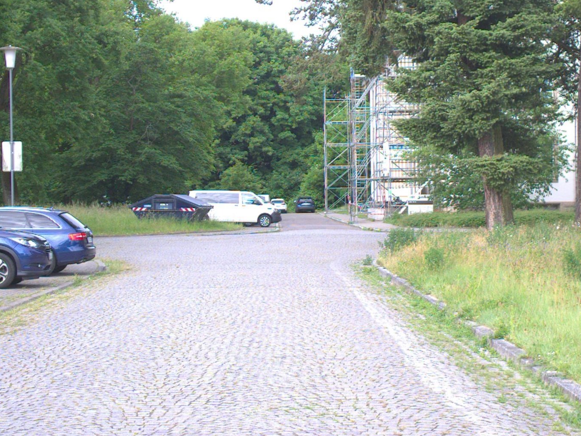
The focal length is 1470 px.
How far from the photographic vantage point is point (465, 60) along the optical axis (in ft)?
121

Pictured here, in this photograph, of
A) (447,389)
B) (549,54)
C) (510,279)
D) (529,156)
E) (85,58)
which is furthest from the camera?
(85,58)

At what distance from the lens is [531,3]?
3784cm

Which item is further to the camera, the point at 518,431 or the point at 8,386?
the point at 8,386

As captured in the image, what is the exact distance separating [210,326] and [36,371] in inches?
173

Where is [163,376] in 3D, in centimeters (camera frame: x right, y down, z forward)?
(-110, 136, 1272)

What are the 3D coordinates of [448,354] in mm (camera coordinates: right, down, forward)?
(1594, 1372, 14841)

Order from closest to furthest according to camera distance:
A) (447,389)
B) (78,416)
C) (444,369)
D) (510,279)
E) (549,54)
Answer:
(78,416), (447,389), (444,369), (510,279), (549,54)

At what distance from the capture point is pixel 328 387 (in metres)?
12.0

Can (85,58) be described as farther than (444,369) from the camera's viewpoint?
Yes

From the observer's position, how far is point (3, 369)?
44.7ft

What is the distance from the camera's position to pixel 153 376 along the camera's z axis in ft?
41.6

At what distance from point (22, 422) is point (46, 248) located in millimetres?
16476

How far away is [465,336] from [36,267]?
431 inches

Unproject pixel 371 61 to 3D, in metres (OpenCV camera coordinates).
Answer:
(2.19, -4.21, 39.57)

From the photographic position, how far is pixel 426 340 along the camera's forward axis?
1631 centimetres

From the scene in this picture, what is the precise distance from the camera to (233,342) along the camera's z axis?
51.2 feet

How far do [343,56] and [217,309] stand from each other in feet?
71.5

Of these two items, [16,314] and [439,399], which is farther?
[16,314]

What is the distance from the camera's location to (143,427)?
10.0 metres

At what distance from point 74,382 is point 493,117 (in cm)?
2573

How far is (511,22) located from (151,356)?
84.9ft

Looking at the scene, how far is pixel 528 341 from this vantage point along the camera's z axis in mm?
14551
